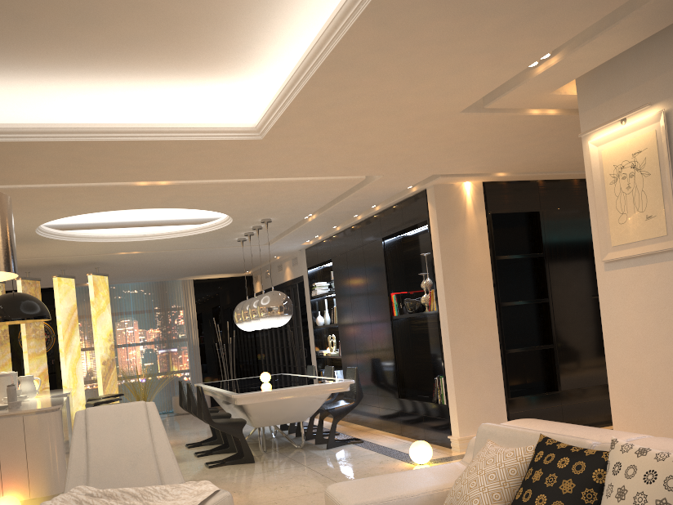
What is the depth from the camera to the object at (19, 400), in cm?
750.9
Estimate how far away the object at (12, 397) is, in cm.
653.1
